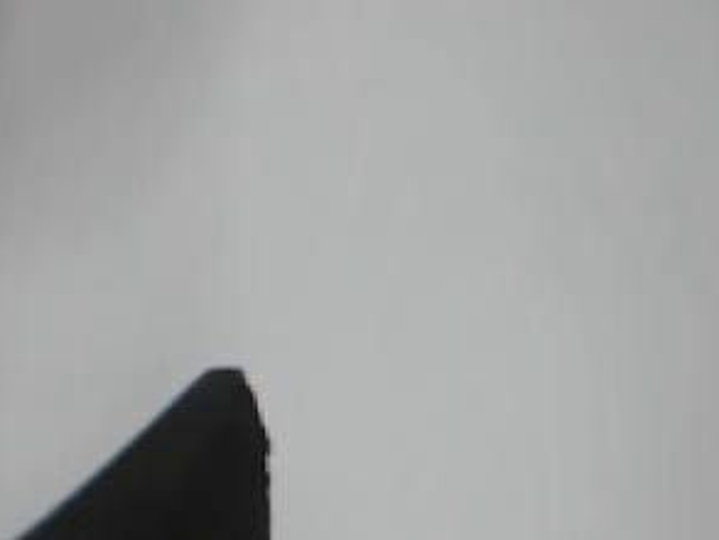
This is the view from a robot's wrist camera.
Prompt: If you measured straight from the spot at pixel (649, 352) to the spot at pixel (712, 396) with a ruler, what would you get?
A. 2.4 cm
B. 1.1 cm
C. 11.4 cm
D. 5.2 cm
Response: A.

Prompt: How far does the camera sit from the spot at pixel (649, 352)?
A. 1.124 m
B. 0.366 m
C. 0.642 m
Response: B.

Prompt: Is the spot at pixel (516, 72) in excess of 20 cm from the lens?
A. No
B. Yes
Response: B.

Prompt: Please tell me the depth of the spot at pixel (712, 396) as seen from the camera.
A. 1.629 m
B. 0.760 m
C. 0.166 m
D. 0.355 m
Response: D.

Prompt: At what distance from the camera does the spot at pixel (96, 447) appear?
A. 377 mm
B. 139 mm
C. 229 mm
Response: A.

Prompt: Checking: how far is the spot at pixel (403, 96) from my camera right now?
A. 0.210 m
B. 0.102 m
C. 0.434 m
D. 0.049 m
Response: C.

